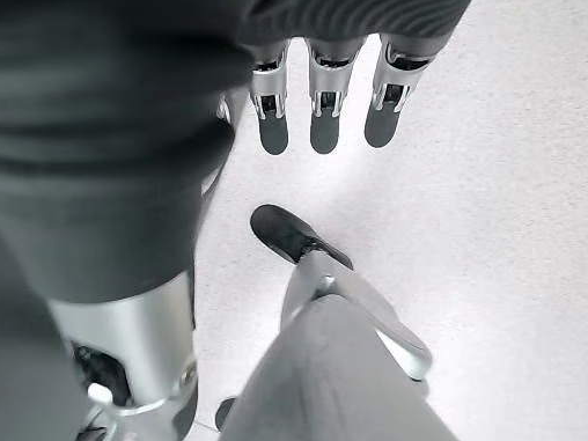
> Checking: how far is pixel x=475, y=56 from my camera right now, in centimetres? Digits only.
57.2
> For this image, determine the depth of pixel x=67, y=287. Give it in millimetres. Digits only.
66
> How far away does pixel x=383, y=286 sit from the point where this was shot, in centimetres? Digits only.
59.3
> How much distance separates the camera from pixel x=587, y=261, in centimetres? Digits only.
56.5
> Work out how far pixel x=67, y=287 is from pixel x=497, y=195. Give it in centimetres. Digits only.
61.7
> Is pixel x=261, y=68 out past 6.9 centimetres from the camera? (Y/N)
Y.
